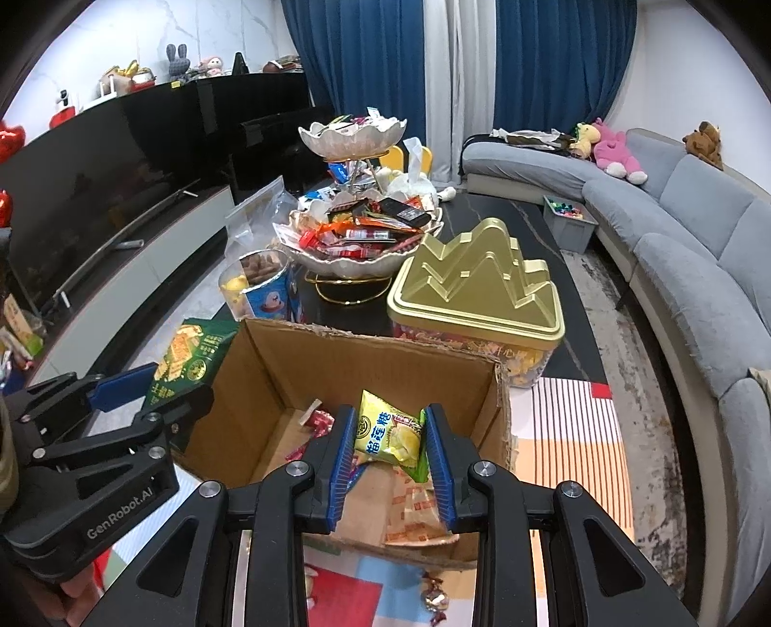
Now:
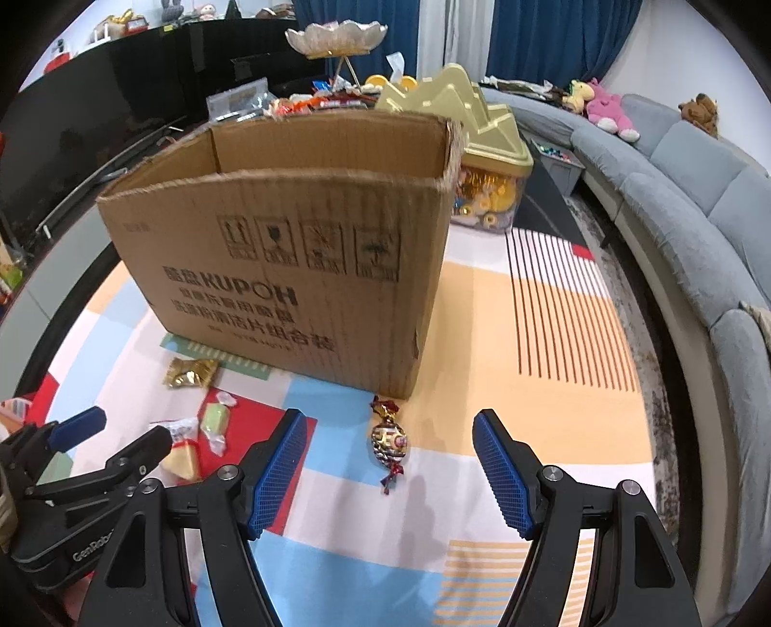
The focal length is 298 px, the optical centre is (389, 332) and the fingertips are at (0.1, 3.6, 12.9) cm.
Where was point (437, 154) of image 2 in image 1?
[481, 385]
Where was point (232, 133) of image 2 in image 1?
[272, 333]
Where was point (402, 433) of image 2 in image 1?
[445, 596]
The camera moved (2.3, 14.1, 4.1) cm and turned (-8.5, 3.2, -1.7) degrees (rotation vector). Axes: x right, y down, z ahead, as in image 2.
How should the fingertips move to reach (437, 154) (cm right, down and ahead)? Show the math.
In image 1: (481, 385)
Lens distortion: too large to triangulate
Depth ≈ 19.0 cm
Right of the camera ≈ 3.5 cm
Down from the camera ≈ -13.2 cm
From the fingertips = (right, down, depth) − fingertips = (3.5, -13.2, 19.0) − (0.1, 3.6, 12.9) = (3.4, -16.8, 6.1) cm
Between the fingers? no
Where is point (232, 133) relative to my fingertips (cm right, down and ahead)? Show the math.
In image 1: (272, 333)
Lens distortion: too large to triangulate
Depth ≈ 19.8 cm
Right of the camera ≈ -14.3 cm
Down from the camera ≈ -18.1 cm
From the fingertips = (right, down, depth) − fingertips = (-14.3, -18.1, 19.8) − (0.1, 3.6, 12.9) = (-14.4, -21.7, 6.9) cm
Between the fingers? no
